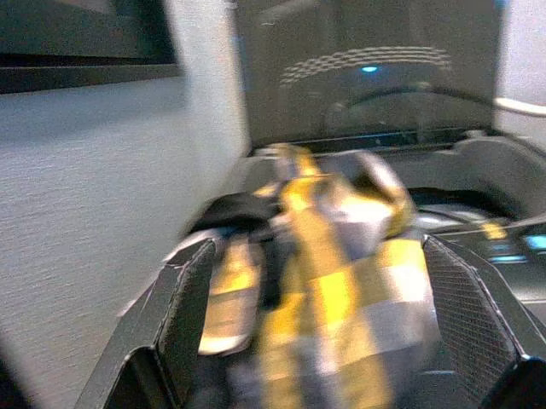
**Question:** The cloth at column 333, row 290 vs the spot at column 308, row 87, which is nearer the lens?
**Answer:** The cloth at column 333, row 290

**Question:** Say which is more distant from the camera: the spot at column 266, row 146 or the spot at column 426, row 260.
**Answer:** The spot at column 266, row 146

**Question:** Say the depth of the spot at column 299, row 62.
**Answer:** 59.0 cm

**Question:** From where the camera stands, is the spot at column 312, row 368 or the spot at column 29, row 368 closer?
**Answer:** The spot at column 312, row 368

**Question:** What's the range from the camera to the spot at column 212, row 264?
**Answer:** 10.5 cm

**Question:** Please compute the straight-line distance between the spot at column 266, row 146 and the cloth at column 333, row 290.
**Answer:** 41.3 cm

